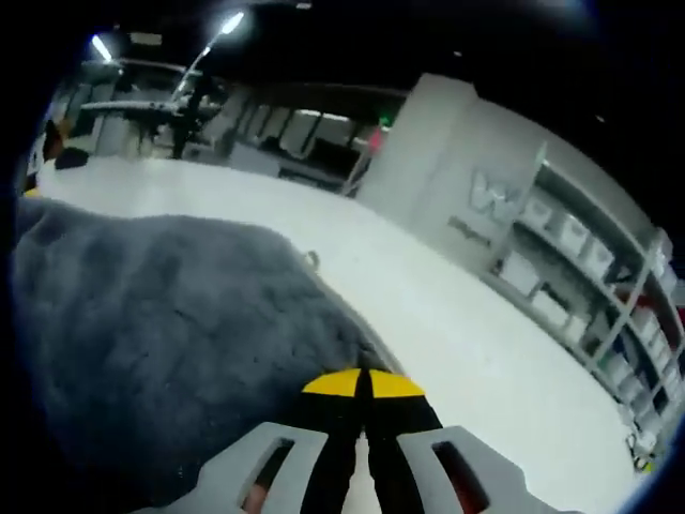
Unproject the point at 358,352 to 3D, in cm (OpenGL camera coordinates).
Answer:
(0.1, -4.5, -11.3)

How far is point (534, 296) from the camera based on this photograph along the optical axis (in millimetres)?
1614

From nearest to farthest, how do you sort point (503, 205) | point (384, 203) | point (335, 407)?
point (335, 407) < point (503, 205) < point (384, 203)

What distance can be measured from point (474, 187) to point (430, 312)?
2.33 meters

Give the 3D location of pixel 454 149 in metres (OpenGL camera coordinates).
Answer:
(1.096, 1.312, -2.146)

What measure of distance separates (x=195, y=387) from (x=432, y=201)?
2575mm

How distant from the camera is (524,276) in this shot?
162.8 cm

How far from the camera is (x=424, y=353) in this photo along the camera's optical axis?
0.20 metres

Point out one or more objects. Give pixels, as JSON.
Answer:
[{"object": "towel", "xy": [161, 321]}]

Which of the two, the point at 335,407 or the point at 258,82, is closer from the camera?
the point at 335,407

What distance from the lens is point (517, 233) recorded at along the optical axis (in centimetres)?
191.3

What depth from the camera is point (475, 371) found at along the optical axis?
8.25 inches

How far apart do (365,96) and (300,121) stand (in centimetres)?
145.9

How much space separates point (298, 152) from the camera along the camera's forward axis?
3849 mm

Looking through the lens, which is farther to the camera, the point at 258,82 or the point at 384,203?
the point at 258,82

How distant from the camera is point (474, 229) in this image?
7.101ft

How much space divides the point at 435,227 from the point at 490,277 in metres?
0.92

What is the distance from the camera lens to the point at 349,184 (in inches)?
99.02
